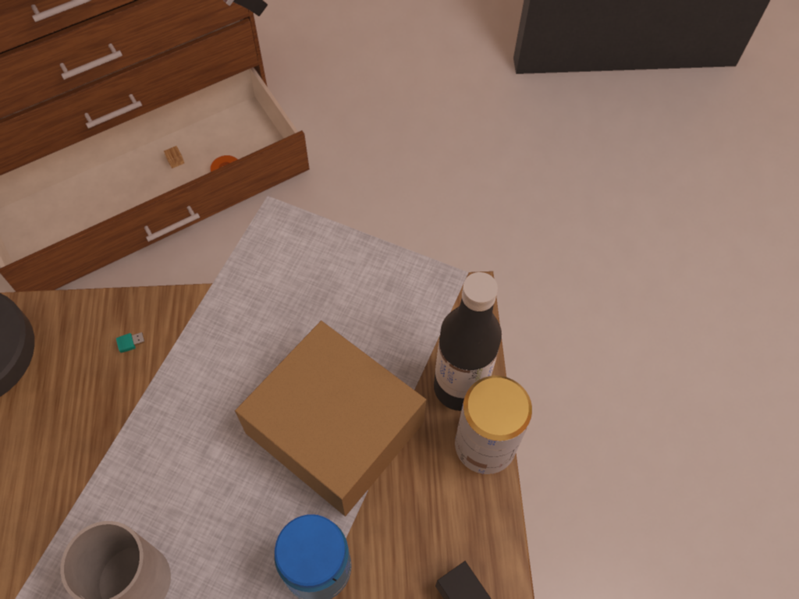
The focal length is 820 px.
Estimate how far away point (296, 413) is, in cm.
82.7
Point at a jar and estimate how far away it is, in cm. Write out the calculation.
Location: (313, 558)
Edge pixels: (274, 556), (349, 556)
Size in pixels = 349 − 274 = 75 px
Real size ≈ 7.0 cm
Depth = focal length × real size / size in pixels = 820 × 7.0 / 75 = 76.5 cm
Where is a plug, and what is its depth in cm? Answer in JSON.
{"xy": [129, 342], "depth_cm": 93.3}
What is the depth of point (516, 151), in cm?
199.0
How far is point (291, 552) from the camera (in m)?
0.742
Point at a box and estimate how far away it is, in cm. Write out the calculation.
Location: (332, 416)
Edge pixels: (276, 367), (390, 462)
Size in pixels = √((390 − 276)² + (462 − 367)²) = 148 px
Real size ≈ 15.3 cm
Depth = focal length × real size / size in pixels = 820 × 15.3 / 148 = 84.8 cm
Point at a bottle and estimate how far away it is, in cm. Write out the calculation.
Location: (467, 342)
Edge pixels: (440, 333), (498, 349)
Size in pixels = √((498 − 440)² + (349 − 333)²) = 60 px
Real size ≈ 5.7 cm
Depth = focal length × real size / size in pixels = 820 × 5.7 / 60 = 77.9 cm
